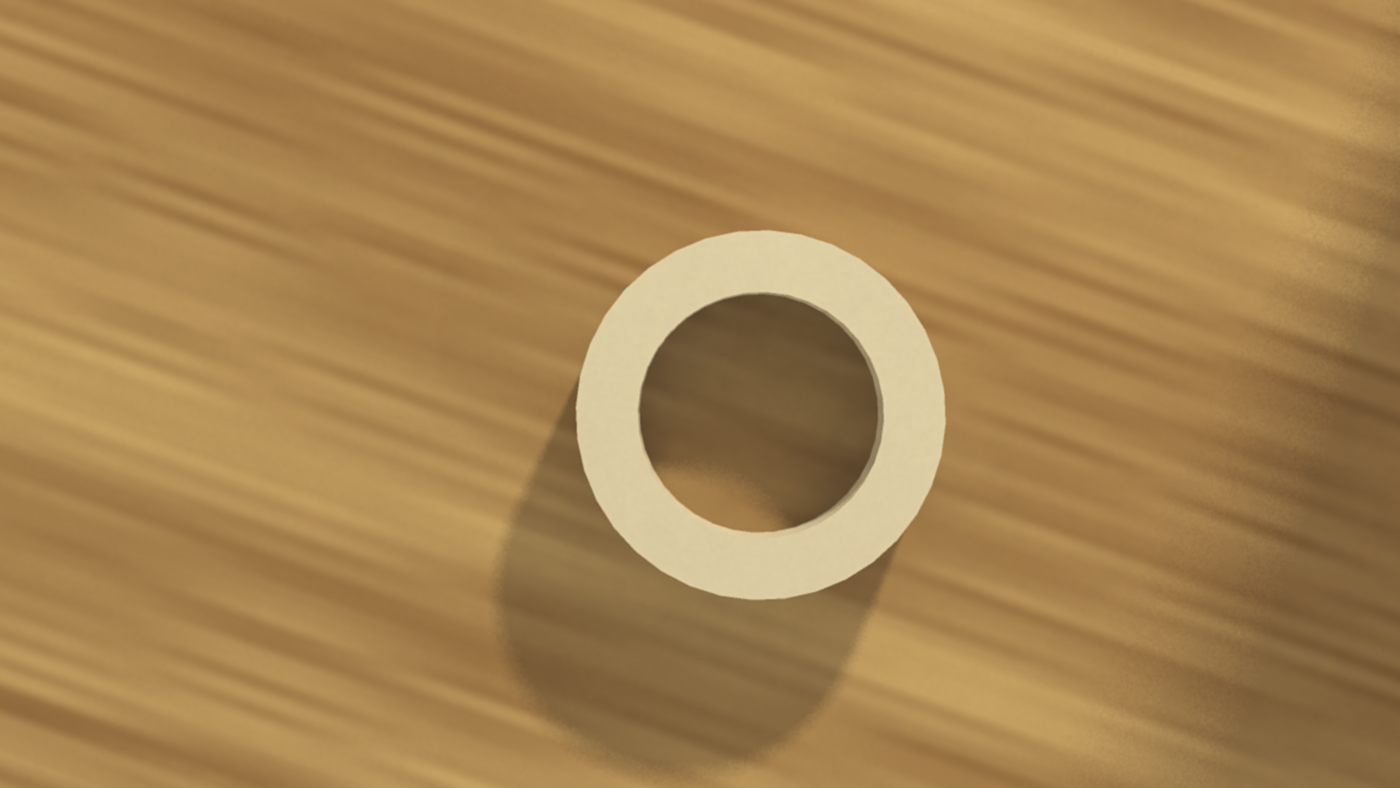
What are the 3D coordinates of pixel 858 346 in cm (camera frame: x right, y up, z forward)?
(2.1, 0.6, 60.3)

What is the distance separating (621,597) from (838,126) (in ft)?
0.228

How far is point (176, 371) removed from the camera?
60.7cm

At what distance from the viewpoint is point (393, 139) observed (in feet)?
1.992

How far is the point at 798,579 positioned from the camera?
1.931 ft

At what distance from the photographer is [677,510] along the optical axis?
0.588 meters

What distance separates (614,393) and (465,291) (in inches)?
1.22

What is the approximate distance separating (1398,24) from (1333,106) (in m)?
0.014

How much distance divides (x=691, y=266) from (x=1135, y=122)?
65 mm

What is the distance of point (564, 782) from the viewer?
0.608 metres

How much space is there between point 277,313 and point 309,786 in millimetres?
64

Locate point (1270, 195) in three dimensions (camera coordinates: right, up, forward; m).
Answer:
(0.076, 0.027, 0.607)

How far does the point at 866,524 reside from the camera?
0.588m

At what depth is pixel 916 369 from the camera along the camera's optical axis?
0.588m

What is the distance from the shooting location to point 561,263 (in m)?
0.607

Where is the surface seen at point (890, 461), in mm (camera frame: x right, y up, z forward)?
(25, -9, 588)

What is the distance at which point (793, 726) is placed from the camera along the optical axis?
0.608m

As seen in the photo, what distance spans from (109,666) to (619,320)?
8.5 cm
